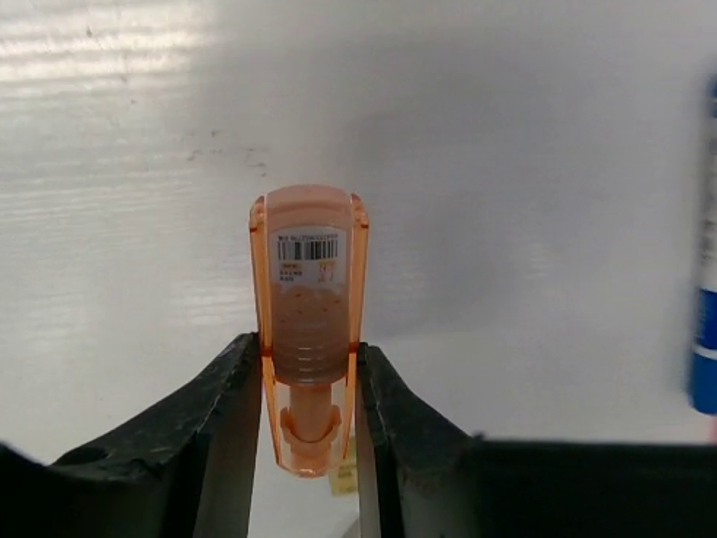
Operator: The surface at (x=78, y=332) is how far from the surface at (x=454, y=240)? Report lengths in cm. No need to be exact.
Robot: Somewhere around 14 cm.
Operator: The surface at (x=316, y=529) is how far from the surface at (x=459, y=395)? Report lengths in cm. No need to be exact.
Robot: Somewhere around 10 cm.
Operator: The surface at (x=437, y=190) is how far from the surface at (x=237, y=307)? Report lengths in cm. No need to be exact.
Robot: Somewhere around 8 cm.
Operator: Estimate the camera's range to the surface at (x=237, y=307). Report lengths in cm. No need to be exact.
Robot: Somewhere near 21 cm.
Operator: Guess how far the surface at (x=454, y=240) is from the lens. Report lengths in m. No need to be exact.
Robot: The camera is 0.21 m from the surface at (x=454, y=240).
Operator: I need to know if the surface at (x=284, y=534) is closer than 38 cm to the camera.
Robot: Yes.
